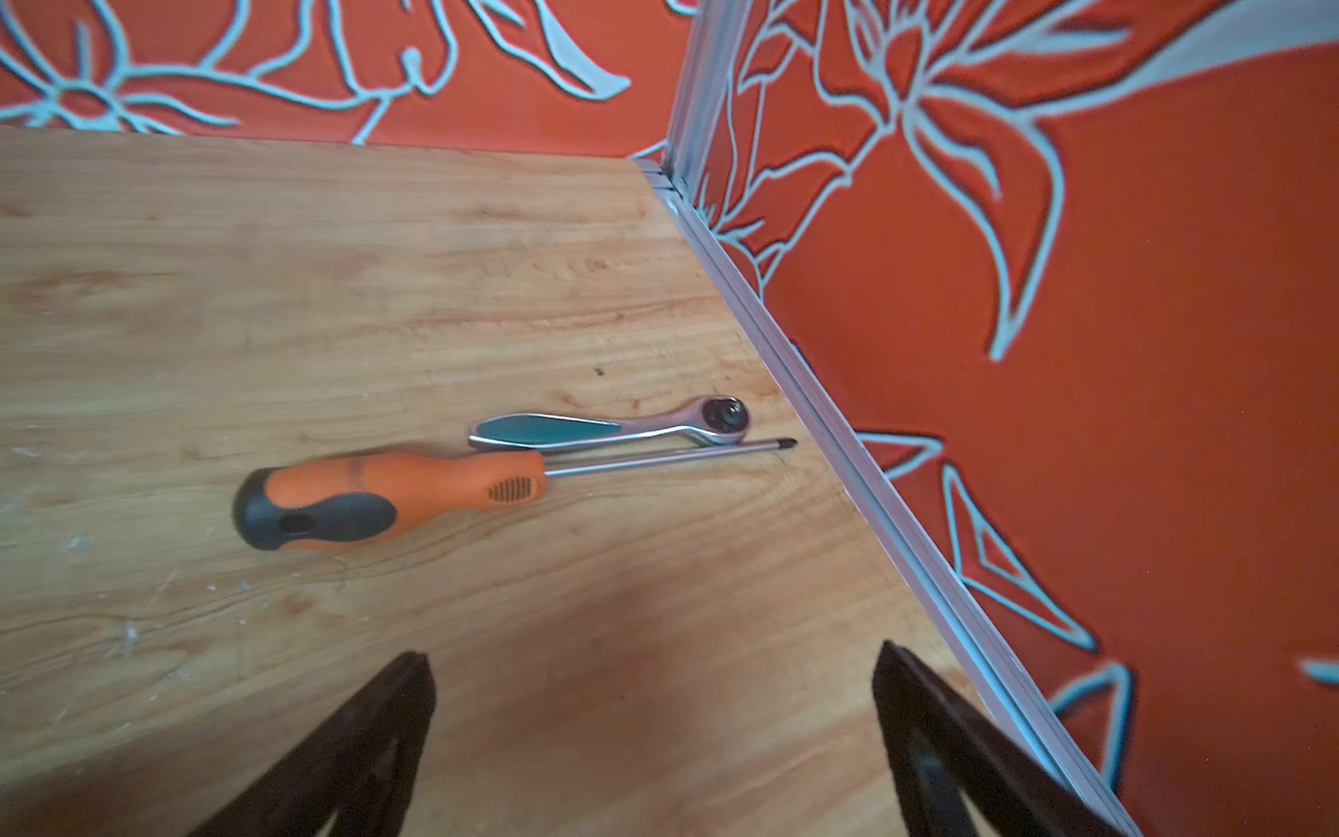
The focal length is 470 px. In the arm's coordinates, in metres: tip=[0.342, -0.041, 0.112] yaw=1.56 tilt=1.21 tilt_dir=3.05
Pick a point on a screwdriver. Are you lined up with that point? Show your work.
Screwdriver: at (323, 503)
Going straight down, the gripper lands at: (596, 757)
Offset right in the image ≈ -0.110 m
Offset up in the image ≈ 0.064 m
Image right, in the arm's axes = (cos(yaw), sin(yaw)) = (cos(1.56), sin(1.56)) = (0.011, 1.000)
Image up, in the arm's axes = (-sin(yaw), cos(yaw)) = (-1.000, 0.011)
Move = offset right * image right + offset up * image up = -0.110 * (0.011, 1.000) + 0.064 * (-1.000, 0.011) = (-0.065, -0.109) m
New position = tip + move = (0.342, -0.041) + (-0.065, -0.109) = (0.277, -0.150) m
Distance to move = sqrt((-0.065)^2 + (-0.109)^2) = 0.127 m
Lined up (within 0.02 m)? 0.127 >= 0.02, so no
